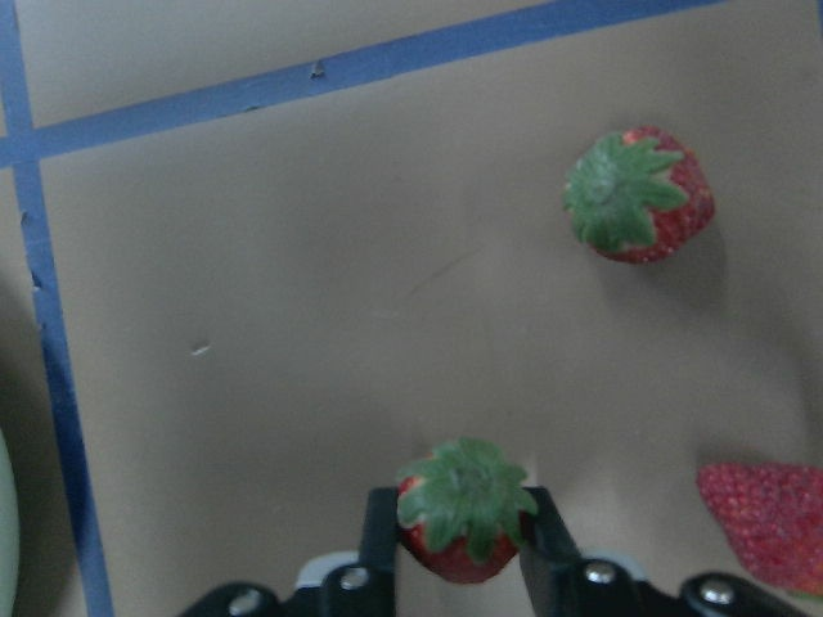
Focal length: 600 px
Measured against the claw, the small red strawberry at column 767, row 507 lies right.
